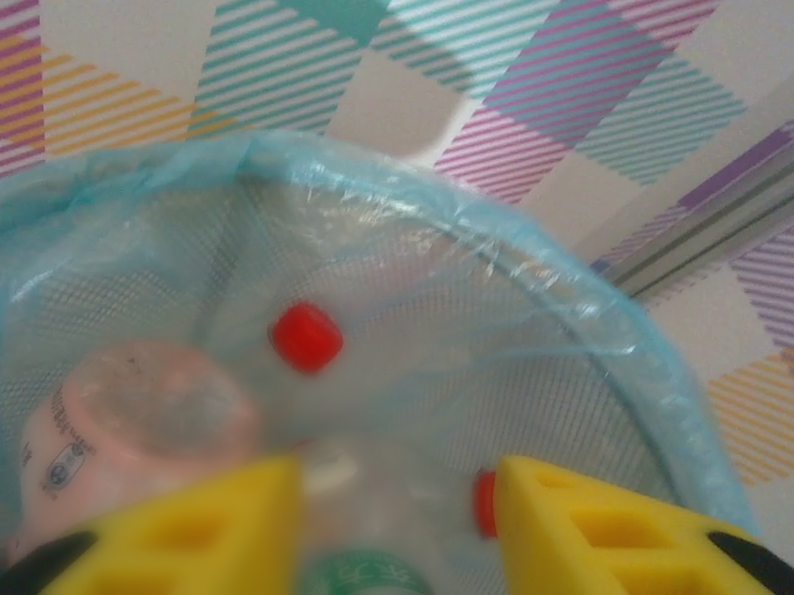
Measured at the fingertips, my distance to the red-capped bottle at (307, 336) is 127 millimeters.
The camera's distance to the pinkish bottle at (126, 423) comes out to 136 millimeters.
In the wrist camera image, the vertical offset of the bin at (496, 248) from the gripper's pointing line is 5 millimeters up.
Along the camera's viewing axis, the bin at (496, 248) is 194 millimeters out.
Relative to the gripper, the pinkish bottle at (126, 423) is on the left.
